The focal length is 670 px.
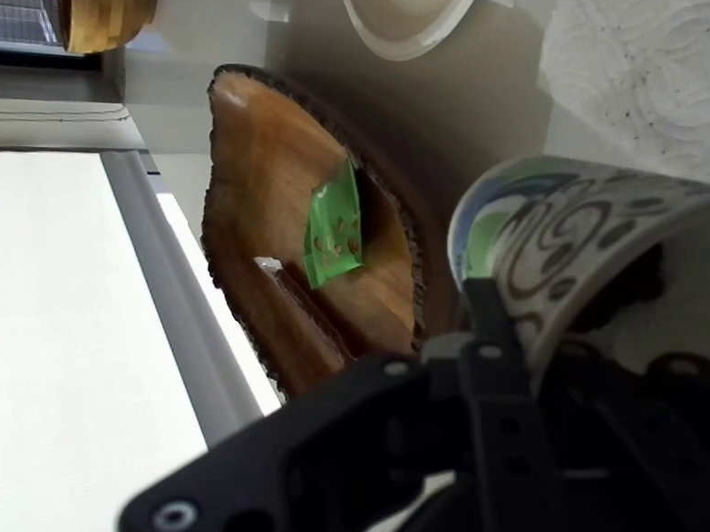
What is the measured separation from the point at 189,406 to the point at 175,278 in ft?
1.068

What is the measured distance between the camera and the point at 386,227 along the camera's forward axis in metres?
0.491

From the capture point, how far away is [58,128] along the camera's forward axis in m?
1.421

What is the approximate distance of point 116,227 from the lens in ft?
4.110

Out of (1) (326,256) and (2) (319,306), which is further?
(2) (319,306)

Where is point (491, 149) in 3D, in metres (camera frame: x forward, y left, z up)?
(0.403, -0.084, 0.071)

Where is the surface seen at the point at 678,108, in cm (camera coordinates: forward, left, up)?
(29.0, -14.3, 7.0)

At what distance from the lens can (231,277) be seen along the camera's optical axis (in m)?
0.746

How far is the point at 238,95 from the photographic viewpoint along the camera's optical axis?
27.10 inches

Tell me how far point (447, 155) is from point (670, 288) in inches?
10.46

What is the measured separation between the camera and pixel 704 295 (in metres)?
0.182

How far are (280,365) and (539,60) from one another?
0.372 meters

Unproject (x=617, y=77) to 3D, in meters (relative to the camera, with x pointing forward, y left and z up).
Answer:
(0.317, -0.126, 0.091)

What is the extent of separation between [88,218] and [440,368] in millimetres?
1243

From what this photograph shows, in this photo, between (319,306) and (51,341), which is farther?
(51,341)

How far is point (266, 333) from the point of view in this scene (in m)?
0.664

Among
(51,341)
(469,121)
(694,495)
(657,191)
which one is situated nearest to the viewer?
(694,495)

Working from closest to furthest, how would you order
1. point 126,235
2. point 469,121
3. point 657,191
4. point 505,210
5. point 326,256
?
point 657,191 → point 505,210 → point 469,121 → point 326,256 → point 126,235

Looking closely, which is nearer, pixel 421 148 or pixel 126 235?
pixel 421 148

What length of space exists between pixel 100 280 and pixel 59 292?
7.2cm

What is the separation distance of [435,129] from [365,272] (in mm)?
130

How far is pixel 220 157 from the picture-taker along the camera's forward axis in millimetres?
745

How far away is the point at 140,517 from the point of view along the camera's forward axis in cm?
8.6
